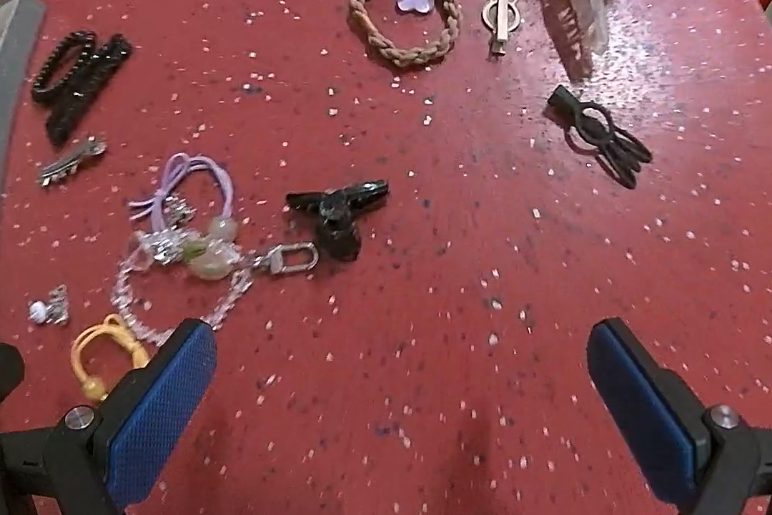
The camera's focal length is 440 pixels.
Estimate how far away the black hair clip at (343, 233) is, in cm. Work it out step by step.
Physical span ≈ 3.0 cm
Edges: (337, 189), (347, 260)
Span in the image = √((347 - 337)² + (260 - 189)²) = 72 px
Distance = focal length × physical span / span in the image = 440 × 3.0 / 72 = 18.3 cm
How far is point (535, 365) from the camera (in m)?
0.166
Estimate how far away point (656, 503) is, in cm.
14.3
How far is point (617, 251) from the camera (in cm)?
17.2
